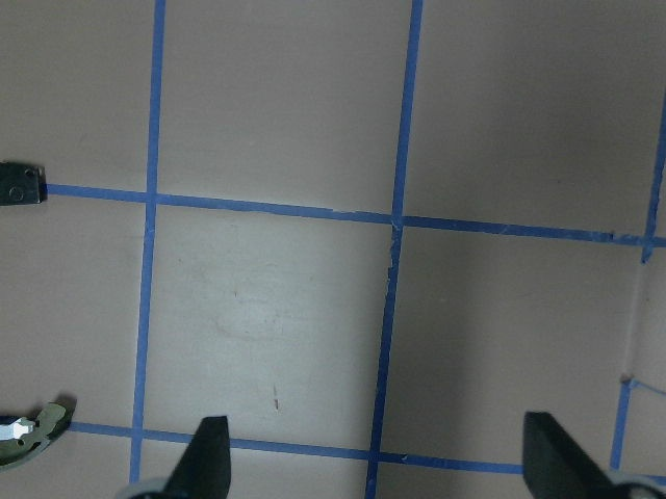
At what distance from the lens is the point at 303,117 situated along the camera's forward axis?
457 millimetres

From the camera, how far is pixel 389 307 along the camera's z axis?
0.47 m

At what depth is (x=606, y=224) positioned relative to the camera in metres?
0.46

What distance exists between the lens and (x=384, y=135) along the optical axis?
0.46 m

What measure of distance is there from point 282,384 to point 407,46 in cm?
34.7

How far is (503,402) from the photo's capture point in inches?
18.79

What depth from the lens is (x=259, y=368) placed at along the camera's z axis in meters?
0.48

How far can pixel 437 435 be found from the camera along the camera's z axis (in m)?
0.48

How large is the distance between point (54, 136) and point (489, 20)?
42.7cm

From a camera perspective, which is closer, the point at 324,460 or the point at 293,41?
the point at 293,41

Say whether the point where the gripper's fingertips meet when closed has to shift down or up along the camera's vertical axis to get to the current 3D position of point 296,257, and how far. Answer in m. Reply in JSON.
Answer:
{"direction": "up", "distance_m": 0.050}

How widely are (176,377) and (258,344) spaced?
9.0cm

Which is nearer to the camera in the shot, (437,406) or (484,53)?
(484,53)

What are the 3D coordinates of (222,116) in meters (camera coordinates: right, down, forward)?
(-0.110, -0.126, 0.458)

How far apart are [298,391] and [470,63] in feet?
1.17

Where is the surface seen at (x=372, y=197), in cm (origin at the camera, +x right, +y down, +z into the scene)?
(3.3, -5.0, 46.2)

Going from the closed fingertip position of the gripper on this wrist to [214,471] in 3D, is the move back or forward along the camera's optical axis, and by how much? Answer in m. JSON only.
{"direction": "back", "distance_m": 0.031}

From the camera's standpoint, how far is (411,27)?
44.7 cm

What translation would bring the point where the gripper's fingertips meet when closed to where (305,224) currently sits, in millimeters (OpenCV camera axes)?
(-43, -82, 305)

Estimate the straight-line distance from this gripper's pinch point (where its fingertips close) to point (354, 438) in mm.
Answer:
349

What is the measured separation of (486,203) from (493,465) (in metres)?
0.26

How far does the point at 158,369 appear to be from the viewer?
48.2 cm

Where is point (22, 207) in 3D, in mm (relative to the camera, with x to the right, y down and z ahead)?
(-308, -40, 469)

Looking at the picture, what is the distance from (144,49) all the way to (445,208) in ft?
1.06
